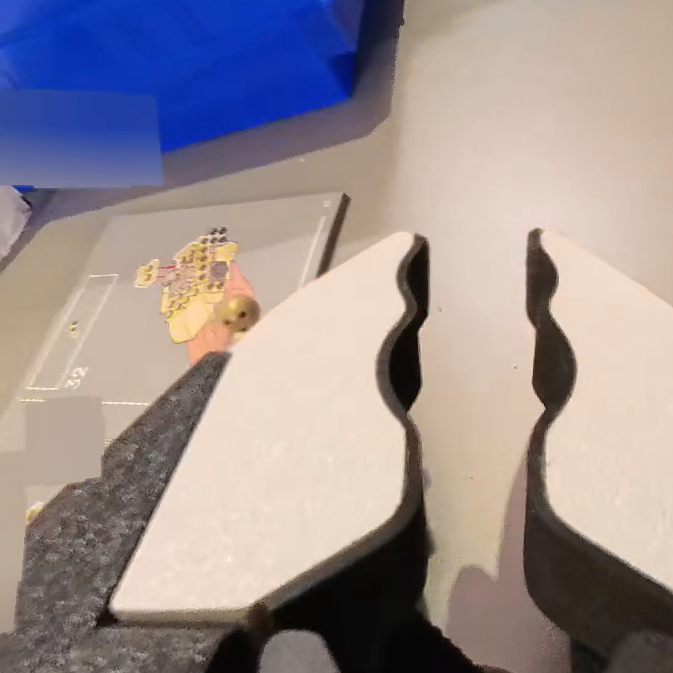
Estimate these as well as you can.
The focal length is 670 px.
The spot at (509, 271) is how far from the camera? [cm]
Approximately 21.8 cm.

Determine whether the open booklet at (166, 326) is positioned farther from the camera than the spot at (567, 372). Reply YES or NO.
YES.

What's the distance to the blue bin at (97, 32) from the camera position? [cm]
Approximately 29.0 cm.

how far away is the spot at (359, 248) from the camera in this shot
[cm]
Approximately 26.0 cm.

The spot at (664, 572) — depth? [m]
Approximately 0.061 m.

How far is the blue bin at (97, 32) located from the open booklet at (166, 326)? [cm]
Approximately 12.1 cm.

